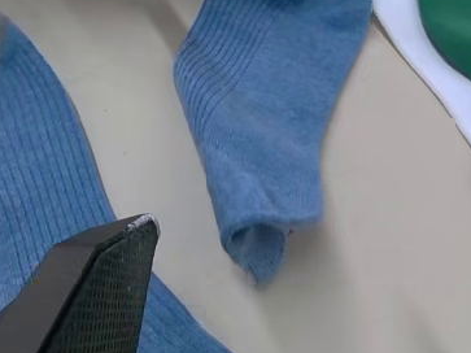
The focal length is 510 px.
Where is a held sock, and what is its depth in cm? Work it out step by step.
Pixel: (270, 90)
Edge pixels: (174, 68), (334, 109)
Apparent span = √((334 − 174)² + (109 − 68)²) = 165 px
Real span ≈ 7.3 cm
Depth = focal length × real span ÷ apparent span = 510 × 7.3 ÷ 165 = 22.6 cm
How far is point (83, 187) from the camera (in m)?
0.188
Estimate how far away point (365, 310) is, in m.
0.183
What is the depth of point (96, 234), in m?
0.086
